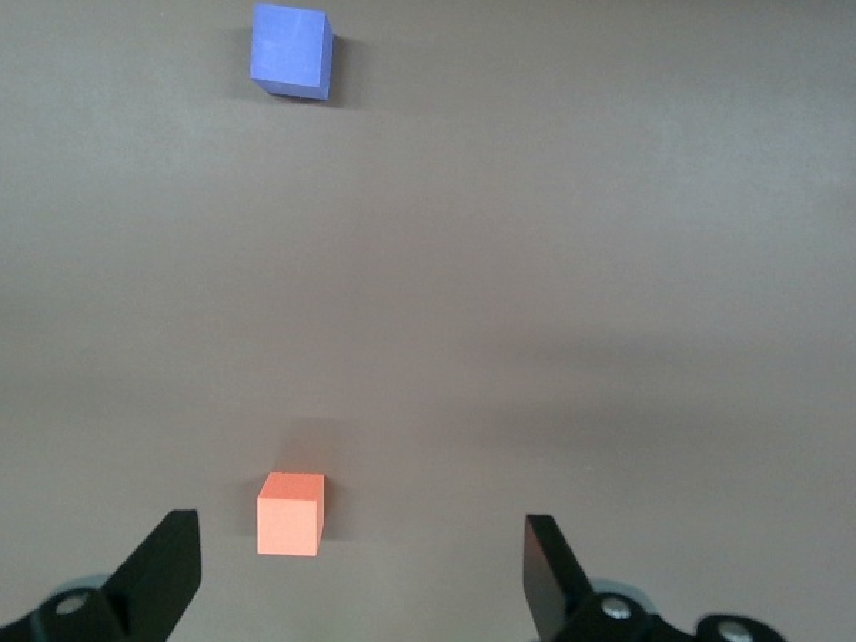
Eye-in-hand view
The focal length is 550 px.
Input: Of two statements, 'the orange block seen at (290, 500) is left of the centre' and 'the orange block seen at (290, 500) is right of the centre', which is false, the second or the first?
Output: the second
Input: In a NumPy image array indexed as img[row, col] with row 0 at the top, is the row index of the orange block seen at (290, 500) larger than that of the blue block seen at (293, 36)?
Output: yes
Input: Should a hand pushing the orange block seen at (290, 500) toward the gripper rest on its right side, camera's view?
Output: no
